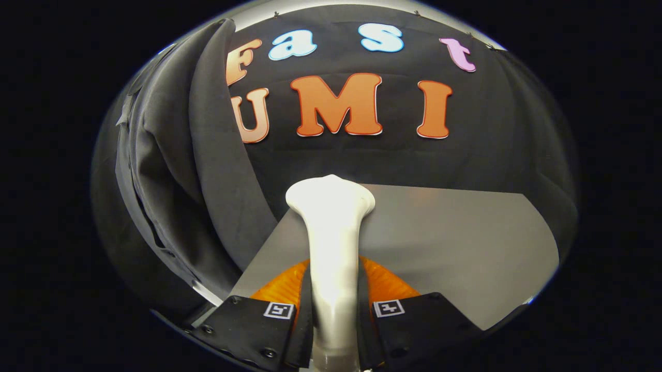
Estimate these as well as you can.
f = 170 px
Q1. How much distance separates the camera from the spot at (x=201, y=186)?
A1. around 124 mm

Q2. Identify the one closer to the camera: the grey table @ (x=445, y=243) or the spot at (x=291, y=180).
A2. the grey table @ (x=445, y=243)

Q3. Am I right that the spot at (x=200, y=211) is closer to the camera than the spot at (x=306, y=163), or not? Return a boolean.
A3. true

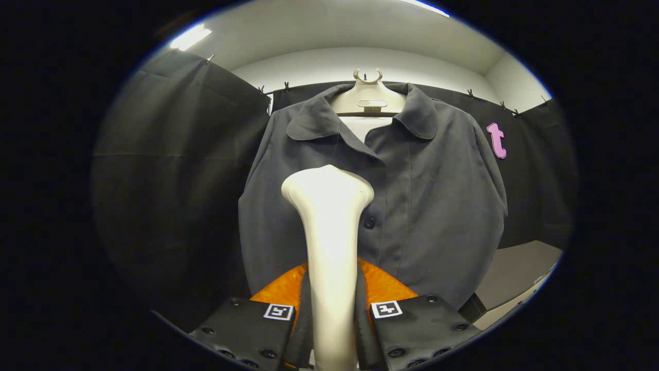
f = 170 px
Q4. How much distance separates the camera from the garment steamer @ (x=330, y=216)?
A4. around 126 mm

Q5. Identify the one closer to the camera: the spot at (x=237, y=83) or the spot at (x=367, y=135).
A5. the spot at (x=367, y=135)

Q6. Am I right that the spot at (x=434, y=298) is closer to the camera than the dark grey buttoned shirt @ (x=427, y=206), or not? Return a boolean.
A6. true

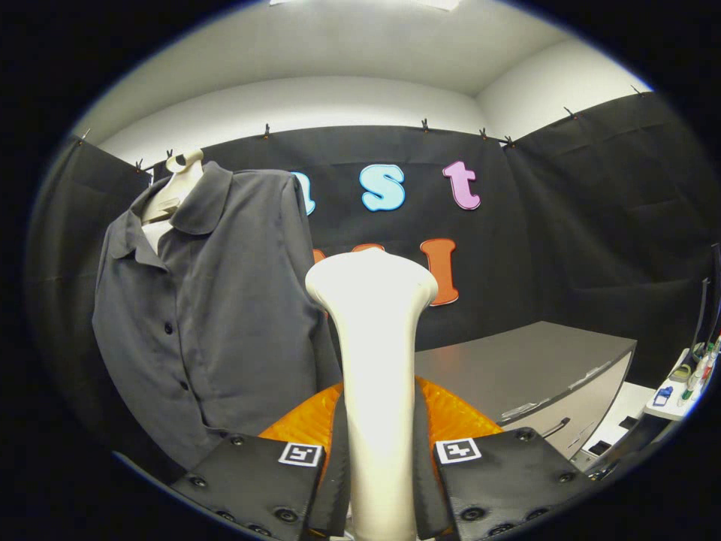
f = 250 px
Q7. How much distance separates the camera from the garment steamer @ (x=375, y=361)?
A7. around 111 mm

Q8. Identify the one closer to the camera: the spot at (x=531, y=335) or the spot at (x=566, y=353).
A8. the spot at (x=566, y=353)

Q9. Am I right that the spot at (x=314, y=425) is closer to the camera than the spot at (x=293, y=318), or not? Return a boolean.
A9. true

